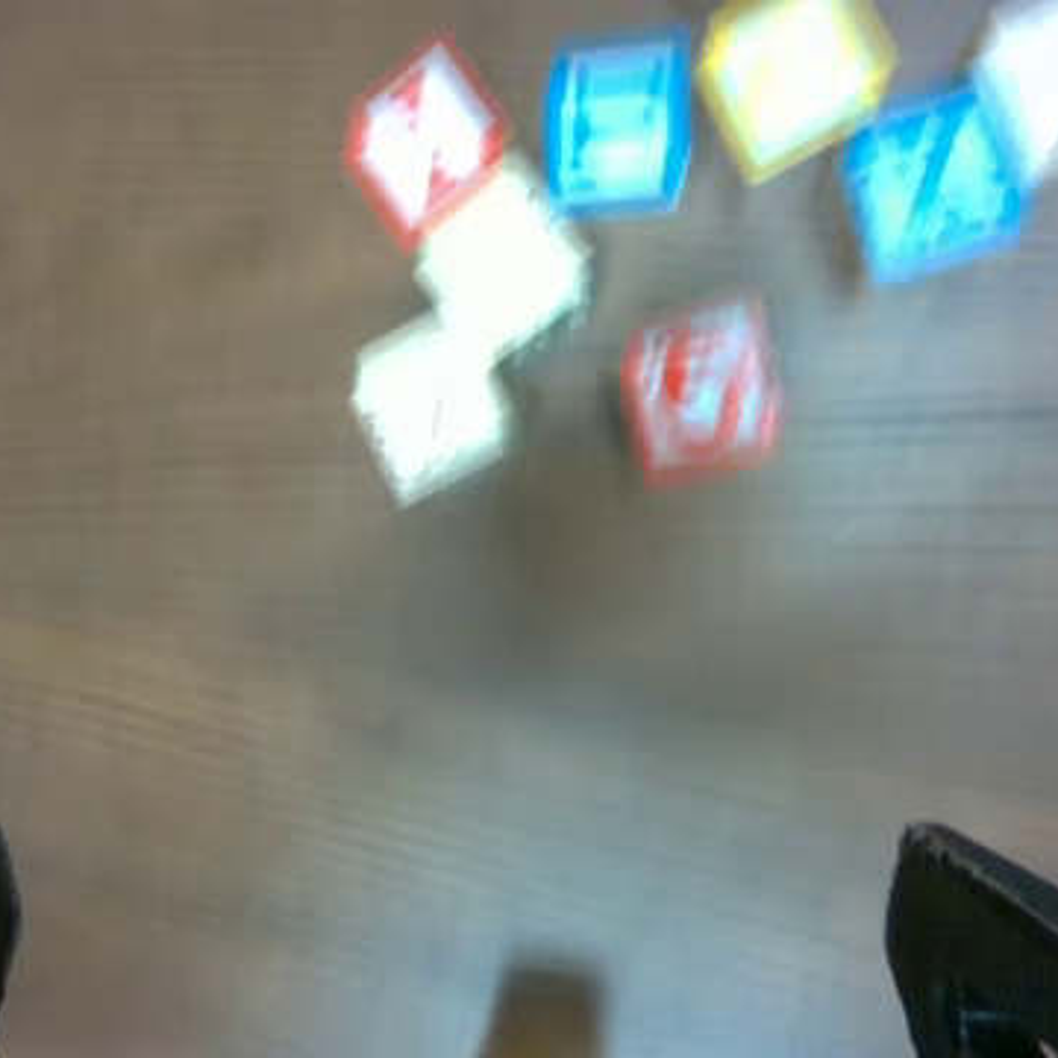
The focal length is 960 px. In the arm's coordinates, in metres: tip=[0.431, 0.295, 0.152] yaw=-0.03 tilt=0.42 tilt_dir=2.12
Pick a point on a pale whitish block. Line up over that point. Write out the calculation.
Pale whitish block: pixel (433, 407)
Going straight down, the gripper lands at: (596, 614)
Offset right in the image ≈ -0.036 m
Offset up in the image ≈ 0.053 m
Image right, in the arm's axes = (cos(yaw), sin(yaw)) = (cos(-0.03), sin(-0.03)) = (1.000, -0.030)
Image up, in the arm's axes = (-sin(yaw), cos(yaw)) = (0.030, 1.000)
Move = offset right × image right + offset up × image up = -0.036 × (1.000, -0.030) + 0.053 × (0.030, 1.000) = (-0.034, 0.054) m
New position = tip + move = (0.431, 0.295) + (-0.034, 0.054) = (0.397, 0.349) m
Distance to move = √((-0.034)² + 0.054²) = 0.064 m
Already lined up (within 0.02 m)? 0.064 ≥ 0.02, so no
